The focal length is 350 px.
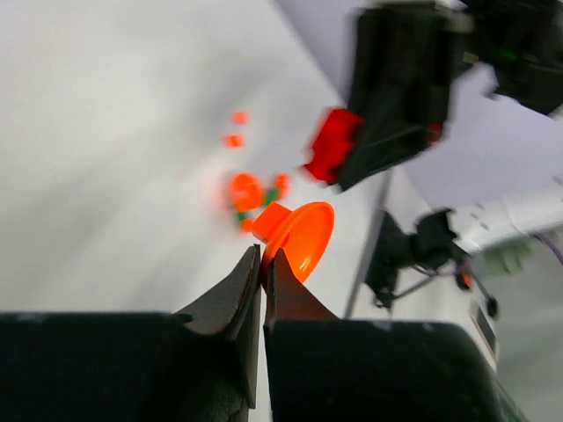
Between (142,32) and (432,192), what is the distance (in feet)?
2.399

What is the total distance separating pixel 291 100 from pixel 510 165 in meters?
0.514

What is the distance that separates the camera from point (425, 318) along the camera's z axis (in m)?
0.712

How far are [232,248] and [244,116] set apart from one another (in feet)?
0.653

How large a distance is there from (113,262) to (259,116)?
31.4 cm

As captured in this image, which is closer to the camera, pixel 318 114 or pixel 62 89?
pixel 62 89

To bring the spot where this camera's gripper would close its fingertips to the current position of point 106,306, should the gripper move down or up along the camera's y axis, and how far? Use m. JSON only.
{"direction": "down", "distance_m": 0.062}

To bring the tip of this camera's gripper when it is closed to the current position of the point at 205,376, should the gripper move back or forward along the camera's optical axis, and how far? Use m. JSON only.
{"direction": "back", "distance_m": 0.100}

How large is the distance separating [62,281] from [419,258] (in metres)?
0.519

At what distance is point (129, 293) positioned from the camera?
31.0 centimetres

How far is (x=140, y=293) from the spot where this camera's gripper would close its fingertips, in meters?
0.216

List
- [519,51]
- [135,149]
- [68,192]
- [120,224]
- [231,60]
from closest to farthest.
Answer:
[519,51]
[68,192]
[120,224]
[135,149]
[231,60]

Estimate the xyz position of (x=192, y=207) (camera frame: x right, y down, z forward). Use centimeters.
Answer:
(-9.9, -0.7, 38.7)

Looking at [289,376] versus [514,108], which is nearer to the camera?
[289,376]

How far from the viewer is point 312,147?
0.236 metres

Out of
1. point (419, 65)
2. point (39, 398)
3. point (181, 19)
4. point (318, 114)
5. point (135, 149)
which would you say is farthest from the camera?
point (318, 114)

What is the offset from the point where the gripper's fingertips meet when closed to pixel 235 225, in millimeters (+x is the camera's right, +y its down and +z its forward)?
(-49, -3, 274)

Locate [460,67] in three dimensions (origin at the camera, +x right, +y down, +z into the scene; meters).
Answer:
(0.123, -0.100, 0.233)

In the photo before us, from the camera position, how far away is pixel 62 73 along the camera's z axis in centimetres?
32.8

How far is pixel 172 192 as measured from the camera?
0.375 m

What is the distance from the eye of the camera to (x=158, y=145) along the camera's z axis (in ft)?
1.249

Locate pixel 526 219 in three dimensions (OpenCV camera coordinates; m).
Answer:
(0.345, 0.009, 0.478)

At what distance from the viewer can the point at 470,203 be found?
0.844 meters

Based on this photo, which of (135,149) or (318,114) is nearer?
(135,149)

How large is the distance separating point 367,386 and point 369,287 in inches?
23.02

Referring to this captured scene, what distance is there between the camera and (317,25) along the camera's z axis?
0.703 m

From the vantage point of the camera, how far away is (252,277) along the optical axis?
109 millimetres
